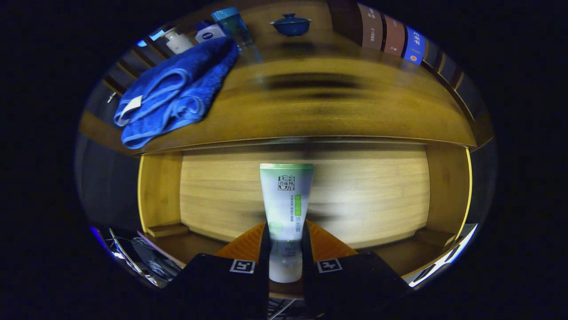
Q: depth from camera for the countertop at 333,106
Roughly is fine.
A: Around 12 centimeters.
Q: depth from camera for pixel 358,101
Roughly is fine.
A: Around 11 centimeters.
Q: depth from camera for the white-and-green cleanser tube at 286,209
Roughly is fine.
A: Around 11 centimeters.
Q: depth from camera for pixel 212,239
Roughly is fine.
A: Around 22 centimeters.
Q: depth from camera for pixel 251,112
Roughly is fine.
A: Around 13 centimeters.
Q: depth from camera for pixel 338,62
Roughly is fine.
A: Around 13 centimeters.
